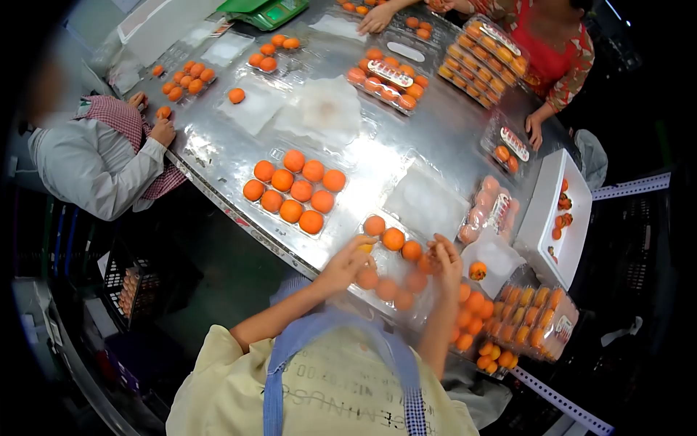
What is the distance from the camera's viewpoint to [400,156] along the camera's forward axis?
21.90 inches

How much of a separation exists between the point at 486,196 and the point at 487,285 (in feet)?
0.791

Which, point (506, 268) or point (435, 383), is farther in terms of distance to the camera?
point (506, 268)

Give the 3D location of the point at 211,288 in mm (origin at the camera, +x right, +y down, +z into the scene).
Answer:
(-860, 464, 1206)

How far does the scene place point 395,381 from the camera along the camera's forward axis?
0.214 meters

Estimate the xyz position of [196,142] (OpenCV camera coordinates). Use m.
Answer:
(-0.436, -0.216, 0.526)

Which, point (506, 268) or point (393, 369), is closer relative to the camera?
point (393, 369)

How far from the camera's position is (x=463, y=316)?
47.9 centimetres

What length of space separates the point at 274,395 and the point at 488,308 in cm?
55.0

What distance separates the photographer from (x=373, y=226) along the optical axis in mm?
504

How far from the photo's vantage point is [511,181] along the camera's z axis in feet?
1.881

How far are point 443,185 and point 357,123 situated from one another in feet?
0.882

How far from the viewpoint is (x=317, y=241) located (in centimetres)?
50.9

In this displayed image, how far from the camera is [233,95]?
510 mm

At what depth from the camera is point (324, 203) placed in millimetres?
493

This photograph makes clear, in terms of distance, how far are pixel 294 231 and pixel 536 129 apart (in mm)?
901

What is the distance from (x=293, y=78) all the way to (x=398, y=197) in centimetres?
45.3

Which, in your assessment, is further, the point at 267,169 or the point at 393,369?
the point at 267,169

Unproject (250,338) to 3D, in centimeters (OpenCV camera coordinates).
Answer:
(-16.0, 20.5, 31.2)

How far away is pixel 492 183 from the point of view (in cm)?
51.1

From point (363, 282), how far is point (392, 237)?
11.9cm
